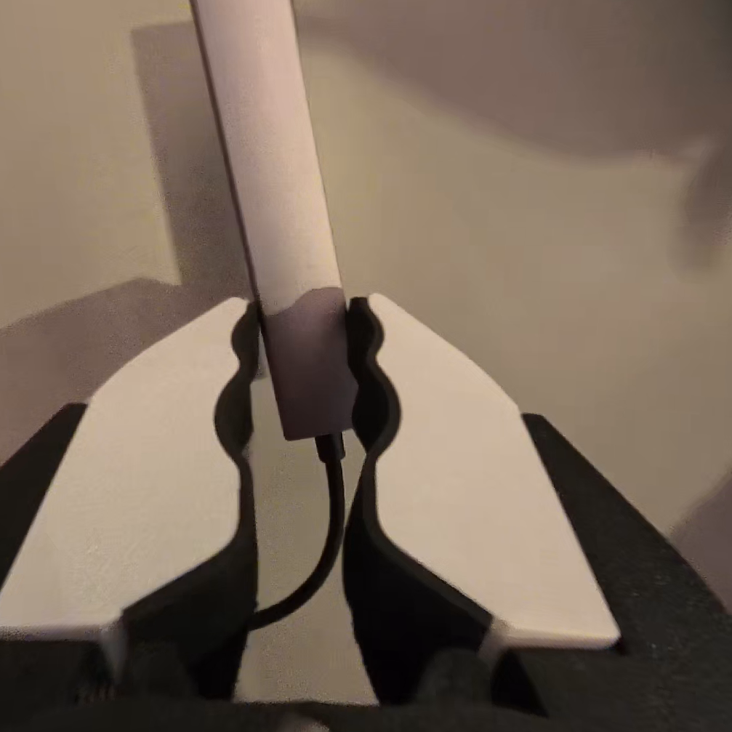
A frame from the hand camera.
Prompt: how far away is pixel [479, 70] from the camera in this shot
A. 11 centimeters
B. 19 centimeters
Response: B

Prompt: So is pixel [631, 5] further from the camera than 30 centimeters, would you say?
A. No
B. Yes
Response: A

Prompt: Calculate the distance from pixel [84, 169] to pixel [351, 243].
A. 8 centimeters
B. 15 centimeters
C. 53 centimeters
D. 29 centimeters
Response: A

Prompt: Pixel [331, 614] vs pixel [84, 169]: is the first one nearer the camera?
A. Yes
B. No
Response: B

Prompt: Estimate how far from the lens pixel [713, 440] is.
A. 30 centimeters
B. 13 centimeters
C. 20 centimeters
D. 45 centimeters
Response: A

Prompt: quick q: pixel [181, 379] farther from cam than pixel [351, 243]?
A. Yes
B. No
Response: B

